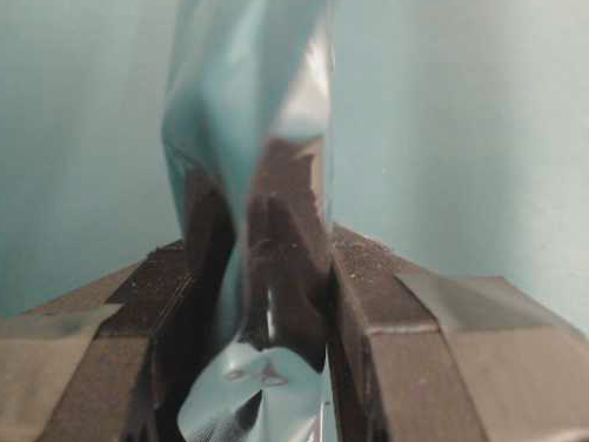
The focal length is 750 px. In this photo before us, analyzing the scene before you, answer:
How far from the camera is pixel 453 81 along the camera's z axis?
0.18 metres

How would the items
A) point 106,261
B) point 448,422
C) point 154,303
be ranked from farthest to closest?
1. point 106,261
2. point 154,303
3. point 448,422

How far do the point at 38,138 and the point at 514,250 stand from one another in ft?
0.36

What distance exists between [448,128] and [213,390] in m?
0.10

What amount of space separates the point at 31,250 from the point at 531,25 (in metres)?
0.13

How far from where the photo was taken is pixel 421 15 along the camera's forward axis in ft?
0.61

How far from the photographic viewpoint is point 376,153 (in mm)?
174

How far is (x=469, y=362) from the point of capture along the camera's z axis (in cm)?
7.4

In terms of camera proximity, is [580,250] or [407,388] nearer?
[407,388]

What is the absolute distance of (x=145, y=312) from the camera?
0.09 metres

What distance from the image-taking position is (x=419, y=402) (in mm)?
70

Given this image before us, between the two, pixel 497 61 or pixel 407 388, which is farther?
pixel 497 61

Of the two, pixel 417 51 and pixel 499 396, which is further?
pixel 417 51

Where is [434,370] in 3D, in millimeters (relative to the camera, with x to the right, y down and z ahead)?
(14, 15, 74)

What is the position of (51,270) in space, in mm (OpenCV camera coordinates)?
(-51, 10, 156)

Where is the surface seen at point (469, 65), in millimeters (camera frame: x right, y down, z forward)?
(43, -38, 183)

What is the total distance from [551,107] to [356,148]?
1.92 inches

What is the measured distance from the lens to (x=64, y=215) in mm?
161

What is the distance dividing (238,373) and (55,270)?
0.07 meters

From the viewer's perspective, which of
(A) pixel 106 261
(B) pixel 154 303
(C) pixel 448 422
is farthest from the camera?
(A) pixel 106 261

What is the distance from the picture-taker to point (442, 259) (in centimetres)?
16.5

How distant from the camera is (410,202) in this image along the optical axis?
17.0 centimetres

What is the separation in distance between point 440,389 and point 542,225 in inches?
4.23
